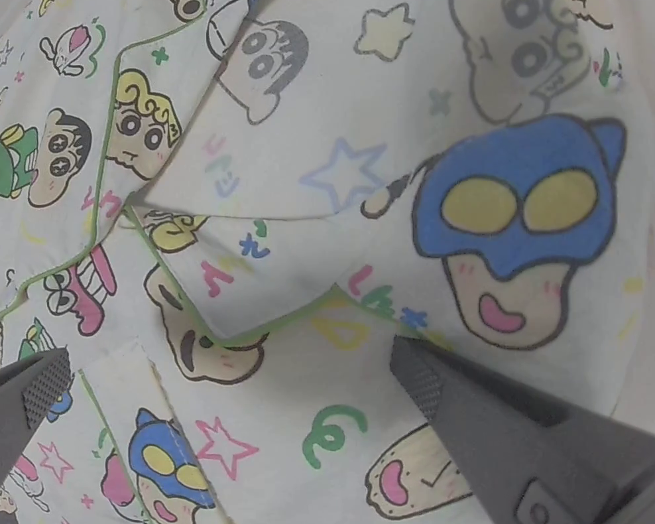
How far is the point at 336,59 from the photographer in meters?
0.104

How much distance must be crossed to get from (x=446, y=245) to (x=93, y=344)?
0.136 metres

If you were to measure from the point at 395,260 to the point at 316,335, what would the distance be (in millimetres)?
31

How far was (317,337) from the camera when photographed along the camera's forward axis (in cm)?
9.6

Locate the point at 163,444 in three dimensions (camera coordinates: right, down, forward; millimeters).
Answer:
(-56, 72, 116)

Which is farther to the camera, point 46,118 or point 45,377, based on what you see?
point 46,118

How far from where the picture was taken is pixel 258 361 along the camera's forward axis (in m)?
0.101

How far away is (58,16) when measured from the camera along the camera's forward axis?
137mm

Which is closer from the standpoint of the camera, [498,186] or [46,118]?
[498,186]

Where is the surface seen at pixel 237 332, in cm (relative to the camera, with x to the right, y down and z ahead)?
(-2.6, 2.2, 10.2)

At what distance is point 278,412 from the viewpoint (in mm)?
98

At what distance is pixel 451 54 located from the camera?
8.3 centimetres

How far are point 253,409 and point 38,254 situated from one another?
130 millimetres

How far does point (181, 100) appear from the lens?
4.59 inches

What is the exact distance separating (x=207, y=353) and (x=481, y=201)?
3.41 inches

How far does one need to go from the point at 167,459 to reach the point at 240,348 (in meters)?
0.061

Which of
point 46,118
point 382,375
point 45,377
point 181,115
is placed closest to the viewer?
point 45,377

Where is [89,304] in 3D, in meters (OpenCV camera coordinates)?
(-0.099, 0.023, 0.125)

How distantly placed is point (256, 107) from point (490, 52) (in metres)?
0.077

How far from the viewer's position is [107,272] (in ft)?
0.408

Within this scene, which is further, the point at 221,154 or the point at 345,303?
the point at 221,154

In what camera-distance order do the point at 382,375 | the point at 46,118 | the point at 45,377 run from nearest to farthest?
the point at 45,377 → the point at 382,375 → the point at 46,118

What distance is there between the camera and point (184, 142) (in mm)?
122
